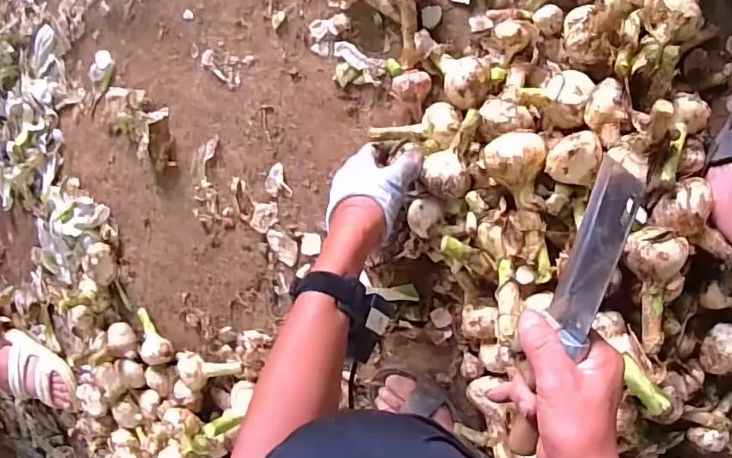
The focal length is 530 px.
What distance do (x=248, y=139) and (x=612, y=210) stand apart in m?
0.53

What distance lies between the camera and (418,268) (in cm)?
65.3

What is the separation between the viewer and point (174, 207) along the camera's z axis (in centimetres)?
79.1

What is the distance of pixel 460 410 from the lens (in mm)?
667

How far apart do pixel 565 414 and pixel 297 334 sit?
218mm

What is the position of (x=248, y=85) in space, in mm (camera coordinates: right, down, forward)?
(-172, -193, 714)

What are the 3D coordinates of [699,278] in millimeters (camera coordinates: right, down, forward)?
(369, 70, 509)

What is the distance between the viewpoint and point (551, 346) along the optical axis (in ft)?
1.13

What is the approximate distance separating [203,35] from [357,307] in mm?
503

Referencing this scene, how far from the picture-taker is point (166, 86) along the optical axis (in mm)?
769

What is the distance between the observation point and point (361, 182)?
552mm

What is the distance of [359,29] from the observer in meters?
0.65

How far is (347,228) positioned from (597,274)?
0.25 metres

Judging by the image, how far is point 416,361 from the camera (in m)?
0.68

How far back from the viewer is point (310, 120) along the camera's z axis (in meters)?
0.69

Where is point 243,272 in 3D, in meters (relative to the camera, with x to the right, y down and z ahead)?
(-0.180, 0.067, 0.759)
